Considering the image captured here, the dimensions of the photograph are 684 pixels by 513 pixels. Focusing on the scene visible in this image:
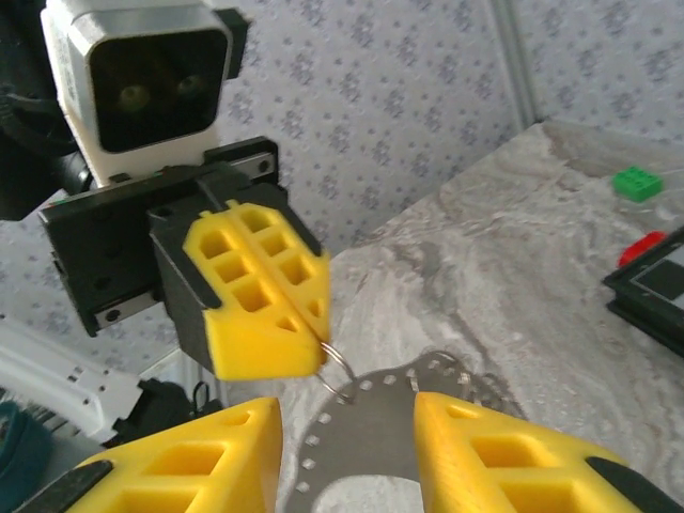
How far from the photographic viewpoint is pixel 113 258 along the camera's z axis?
15.4 centimetres

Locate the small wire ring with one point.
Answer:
(339, 358)

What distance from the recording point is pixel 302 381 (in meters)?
0.567

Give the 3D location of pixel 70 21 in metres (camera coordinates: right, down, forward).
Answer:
(-0.072, -0.062, 0.108)

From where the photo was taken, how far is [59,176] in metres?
0.217

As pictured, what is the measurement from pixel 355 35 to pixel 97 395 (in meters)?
0.618

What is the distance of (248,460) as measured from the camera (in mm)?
66

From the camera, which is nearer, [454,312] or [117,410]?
[117,410]

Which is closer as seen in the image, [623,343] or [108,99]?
[108,99]

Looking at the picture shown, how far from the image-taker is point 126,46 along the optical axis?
0.110 meters

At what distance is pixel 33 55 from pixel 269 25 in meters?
0.526

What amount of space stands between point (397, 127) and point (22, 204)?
0.636 metres

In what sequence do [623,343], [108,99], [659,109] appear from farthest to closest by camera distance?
[659,109], [623,343], [108,99]

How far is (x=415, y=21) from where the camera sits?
2.260 feet

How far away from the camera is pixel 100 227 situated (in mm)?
144

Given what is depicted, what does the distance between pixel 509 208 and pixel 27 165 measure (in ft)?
1.930

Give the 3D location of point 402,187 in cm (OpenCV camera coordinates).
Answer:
(11.5, -13.5, 81.2)

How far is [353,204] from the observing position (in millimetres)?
792
